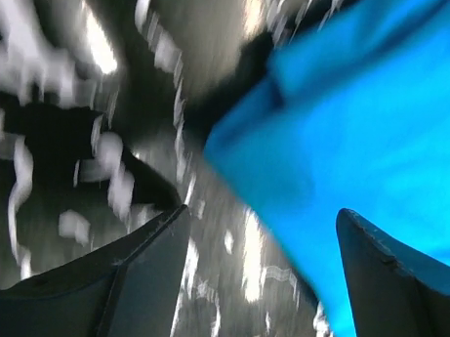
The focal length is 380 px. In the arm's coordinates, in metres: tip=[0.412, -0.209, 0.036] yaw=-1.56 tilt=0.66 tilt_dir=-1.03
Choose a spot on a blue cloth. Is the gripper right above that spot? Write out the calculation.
Blue cloth: at (406, 113)
Going straight down, the gripper lands at: (250, 205)
Gap right in the picture ≈ 0.070 m
Gap up in the picture ≈ 0.030 m
Picture right, in the arm's axes = (cos(yaw), sin(yaw)) = (cos(-1.56), sin(-1.56)) = (0.011, -1.000)
Picture up, in the arm's axes = (-sin(yaw), cos(yaw)) = (1.000, 0.011)
Move = gap right × picture right + gap up × picture up = 0.070 × (0.011, -1.000) + 0.030 × (1.000, 0.011) = (0.031, -0.070) m
Goal = tip + move = (0.412, -0.209) + (0.031, -0.070) = (0.443, -0.279) m
Length of the move = √(0.031² + (-0.070)²) = 0.077 m
Lined up (within 0.02 m)? 0.077 ≥ 0.02, so no
